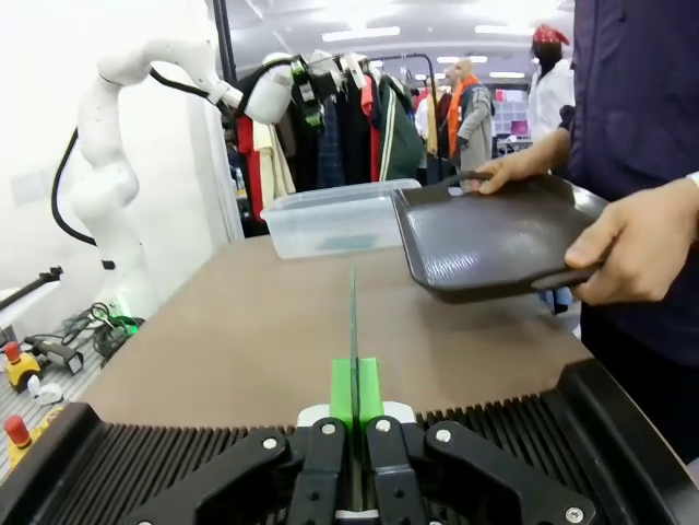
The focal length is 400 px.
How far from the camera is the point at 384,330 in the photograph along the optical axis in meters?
0.469

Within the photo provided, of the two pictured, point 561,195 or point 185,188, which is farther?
point 185,188

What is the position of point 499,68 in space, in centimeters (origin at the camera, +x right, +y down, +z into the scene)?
(318.5, -432.7, 721.2)

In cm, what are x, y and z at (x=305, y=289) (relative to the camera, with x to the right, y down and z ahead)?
(-7.2, 2.8, 63.1)

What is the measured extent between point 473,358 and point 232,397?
0.819ft

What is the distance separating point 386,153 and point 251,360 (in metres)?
1.511

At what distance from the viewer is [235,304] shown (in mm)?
608

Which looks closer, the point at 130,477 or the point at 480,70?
the point at 130,477

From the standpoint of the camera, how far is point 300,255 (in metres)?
0.789

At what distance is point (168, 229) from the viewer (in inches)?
74.51

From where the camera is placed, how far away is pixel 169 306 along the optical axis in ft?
2.088

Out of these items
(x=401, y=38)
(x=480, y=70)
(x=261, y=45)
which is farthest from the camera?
(x=480, y=70)

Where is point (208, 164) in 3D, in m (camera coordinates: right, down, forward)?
(-0.759, -0.571, 1.960)

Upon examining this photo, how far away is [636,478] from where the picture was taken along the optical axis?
0.537 feet

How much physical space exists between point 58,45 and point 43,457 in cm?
244.3

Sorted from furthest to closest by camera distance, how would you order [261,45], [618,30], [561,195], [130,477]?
[261,45] → [561,195] → [618,30] → [130,477]

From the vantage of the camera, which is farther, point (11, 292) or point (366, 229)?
point (11, 292)

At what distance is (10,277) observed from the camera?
1980 mm

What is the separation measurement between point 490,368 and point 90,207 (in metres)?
0.874

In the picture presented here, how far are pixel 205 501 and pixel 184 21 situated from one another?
222.1 centimetres

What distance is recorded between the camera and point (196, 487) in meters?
0.090

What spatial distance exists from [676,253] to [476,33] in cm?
618.0

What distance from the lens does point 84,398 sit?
0.383 metres
